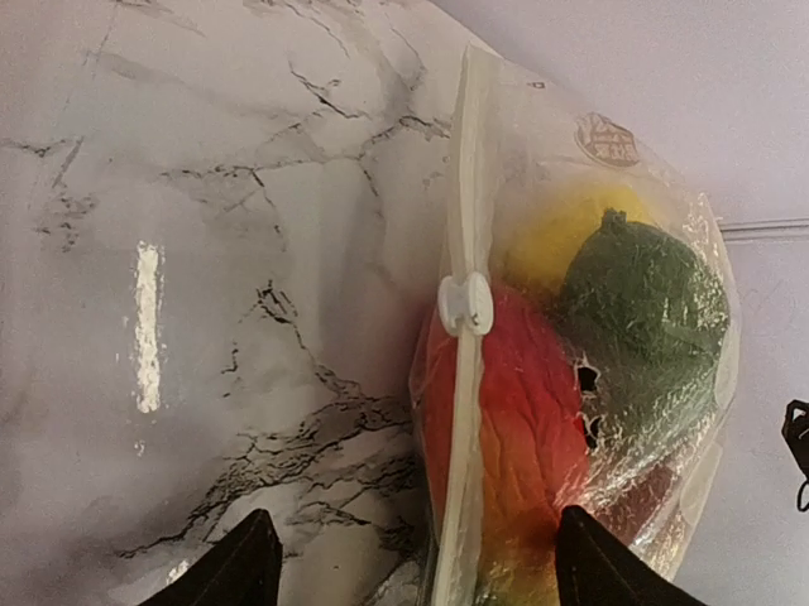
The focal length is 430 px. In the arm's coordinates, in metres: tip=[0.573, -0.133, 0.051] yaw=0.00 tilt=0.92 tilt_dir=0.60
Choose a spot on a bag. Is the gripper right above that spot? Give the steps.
Bag: at (577, 362)
Going straight down, the gripper lands at: (416, 533)
Error right in the image ≈ 0.051 m
Error up in the image ≈ 0.038 m
Image right, in the arm's axes = (cos(yaw), sin(yaw)) = (cos(0.00), sin(0.00)) = (1.000, 0.000)
Image up, in the arm's axes = (-sin(yaw), cos(yaw)) = (0.000, 1.000)
Move = error right · image right + error up · image up = 0.051 · (1.000, 0.000) + 0.038 · (0.000, 1.000) = (0.051, 0.038) m
Goal = tip + move = (0.573, -0.133) + (0.051, 0.038) = (0.624, -0.095) m
Distance to move = √(0.051² + 0.038²) = 0.064 m
Lined up (within 0.02 m)? 0.064 ≥ 0.02, so no
